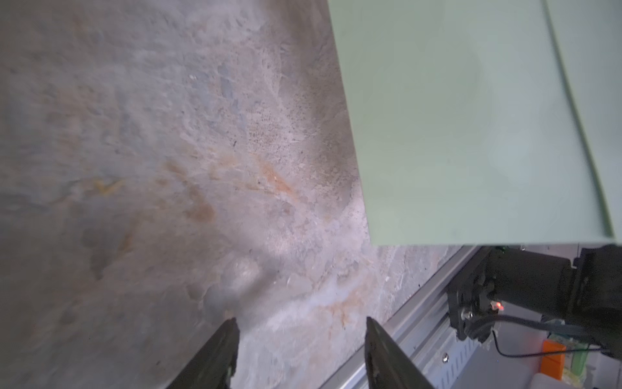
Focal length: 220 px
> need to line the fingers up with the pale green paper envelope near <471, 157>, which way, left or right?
Right.
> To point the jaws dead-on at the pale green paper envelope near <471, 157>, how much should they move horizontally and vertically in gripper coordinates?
Right 6.4 cm and up 6.5 cm.
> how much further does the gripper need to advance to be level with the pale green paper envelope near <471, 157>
About 1.9 cm.
